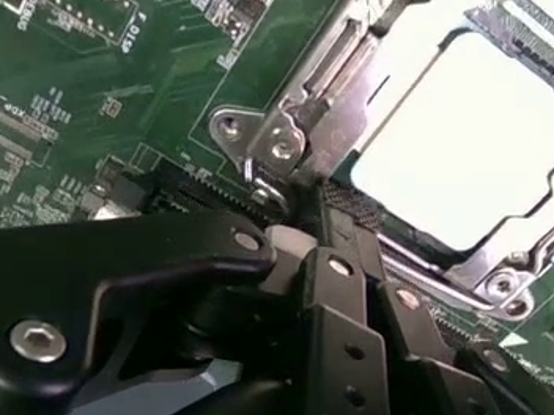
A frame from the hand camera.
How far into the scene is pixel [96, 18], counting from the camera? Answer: 14.2 cm.
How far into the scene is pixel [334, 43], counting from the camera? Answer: 13.7 cm.
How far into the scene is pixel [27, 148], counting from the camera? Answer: 15.7 cm.
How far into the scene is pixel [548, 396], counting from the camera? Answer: 11.4 cm.
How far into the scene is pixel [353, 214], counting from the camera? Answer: 15.5 cm.
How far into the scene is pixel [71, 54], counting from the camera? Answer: 14.6 cm.
